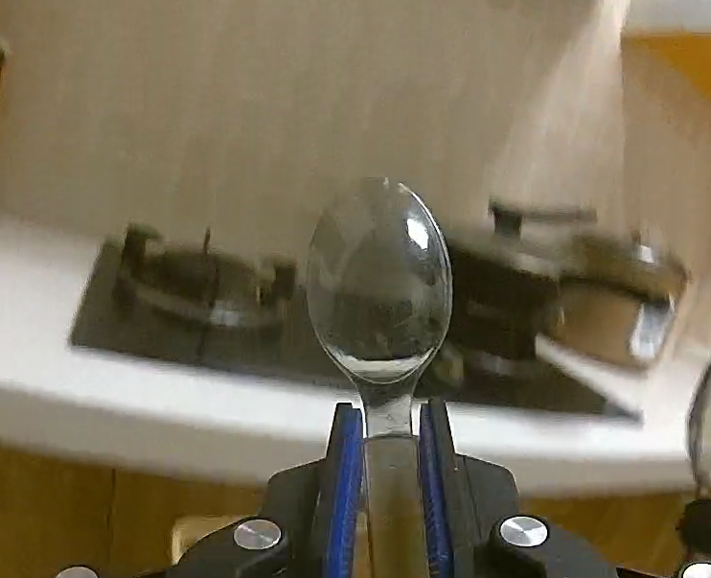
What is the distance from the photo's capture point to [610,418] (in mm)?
740

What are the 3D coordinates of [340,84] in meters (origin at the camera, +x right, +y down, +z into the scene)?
(-0.029, -0.360, 0.998)

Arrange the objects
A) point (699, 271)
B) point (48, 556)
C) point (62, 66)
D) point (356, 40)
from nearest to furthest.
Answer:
point (48, 556) < point (62, 66) < point (356, 40) < point (699, 271)

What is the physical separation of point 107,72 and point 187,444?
0.691 meters

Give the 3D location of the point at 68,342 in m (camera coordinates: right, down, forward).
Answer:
(-0.255, 0.048, 0.478)

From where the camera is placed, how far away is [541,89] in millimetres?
1129

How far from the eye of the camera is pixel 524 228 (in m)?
1.159

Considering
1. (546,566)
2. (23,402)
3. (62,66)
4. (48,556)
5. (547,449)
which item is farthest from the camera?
(62,66)

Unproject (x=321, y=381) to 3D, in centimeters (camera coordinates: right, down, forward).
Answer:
(-3.5, 9.3, 59.2)

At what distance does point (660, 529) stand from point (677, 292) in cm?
50.8

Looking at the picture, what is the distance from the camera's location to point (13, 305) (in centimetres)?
51.2

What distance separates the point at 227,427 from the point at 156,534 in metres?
0.130

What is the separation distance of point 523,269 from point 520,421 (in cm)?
21.5

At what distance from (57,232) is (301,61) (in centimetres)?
49.5

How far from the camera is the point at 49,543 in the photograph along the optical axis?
0.433 metres

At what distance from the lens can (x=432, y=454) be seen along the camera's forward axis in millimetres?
103

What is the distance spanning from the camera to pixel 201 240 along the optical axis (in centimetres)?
99.5

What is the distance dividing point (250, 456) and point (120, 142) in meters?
0.656

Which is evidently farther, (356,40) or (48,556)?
(356,40)

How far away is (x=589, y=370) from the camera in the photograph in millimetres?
1012

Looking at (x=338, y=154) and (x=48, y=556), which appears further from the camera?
(x=338, y=154)

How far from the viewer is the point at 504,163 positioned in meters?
1.149

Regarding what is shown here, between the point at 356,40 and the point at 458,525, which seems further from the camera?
the point at 356,40
